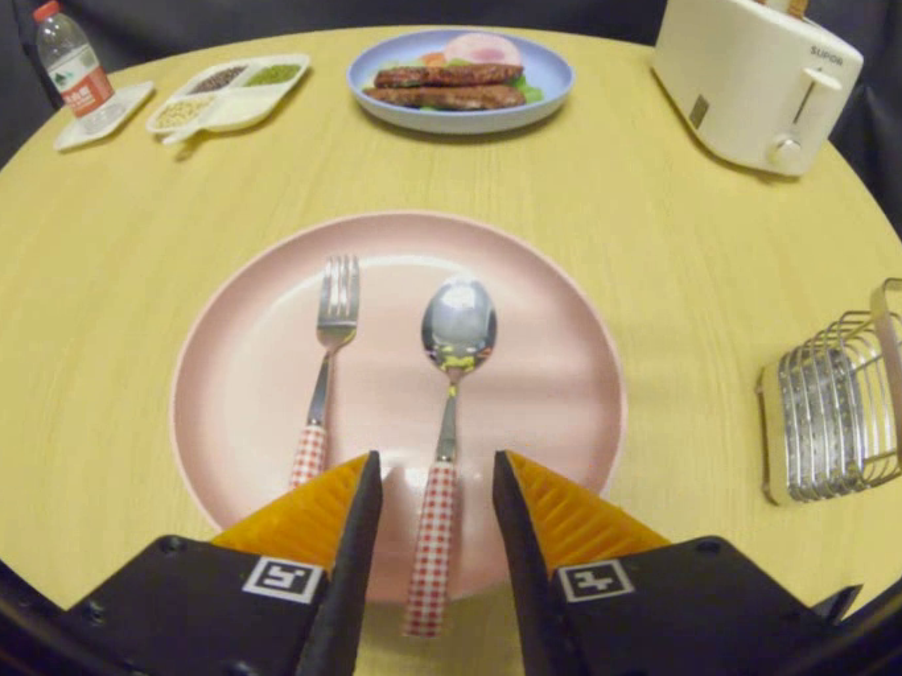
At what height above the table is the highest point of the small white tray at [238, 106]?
15 millimeters
